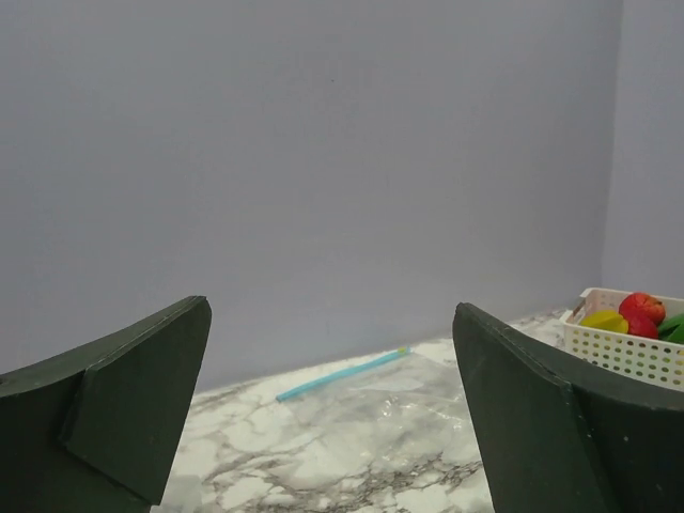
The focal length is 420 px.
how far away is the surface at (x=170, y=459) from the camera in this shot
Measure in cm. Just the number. 12
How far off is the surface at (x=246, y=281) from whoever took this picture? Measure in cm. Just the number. 70
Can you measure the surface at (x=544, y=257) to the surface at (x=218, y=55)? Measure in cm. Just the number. 75
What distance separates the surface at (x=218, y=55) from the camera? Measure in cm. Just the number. 61
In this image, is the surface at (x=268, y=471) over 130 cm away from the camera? No
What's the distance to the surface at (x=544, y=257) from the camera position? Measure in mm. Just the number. 909
